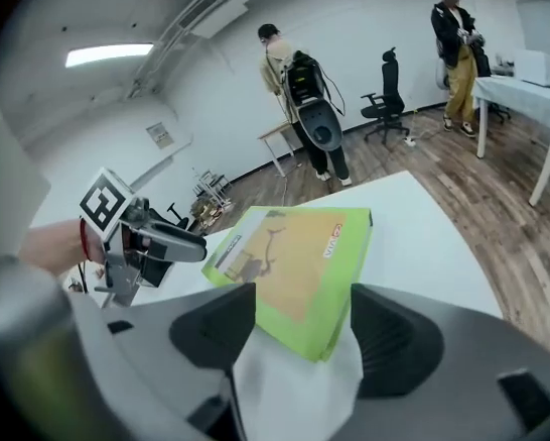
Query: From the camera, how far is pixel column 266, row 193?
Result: 2338 millimeters
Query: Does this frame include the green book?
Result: yes
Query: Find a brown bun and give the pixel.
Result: brown bun not visible
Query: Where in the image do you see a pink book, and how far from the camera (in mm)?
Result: not in the image
